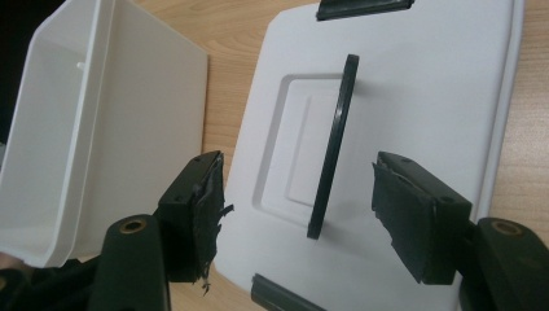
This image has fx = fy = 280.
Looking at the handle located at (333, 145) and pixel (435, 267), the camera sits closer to pixel (435, 267).
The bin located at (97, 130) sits 21.0 cm from the camera.
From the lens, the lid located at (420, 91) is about 16.6 cm away.
